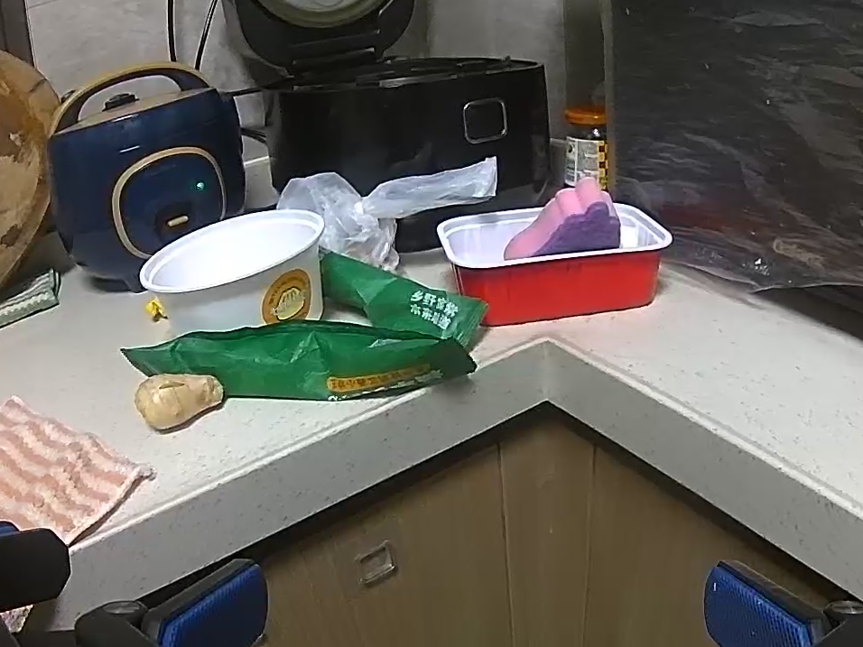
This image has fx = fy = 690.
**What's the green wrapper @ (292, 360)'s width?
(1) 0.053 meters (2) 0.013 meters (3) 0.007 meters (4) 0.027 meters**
(1) 0.053 meters

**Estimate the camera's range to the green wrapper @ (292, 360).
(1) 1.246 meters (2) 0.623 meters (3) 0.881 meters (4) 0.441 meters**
(4) 0.441 meters

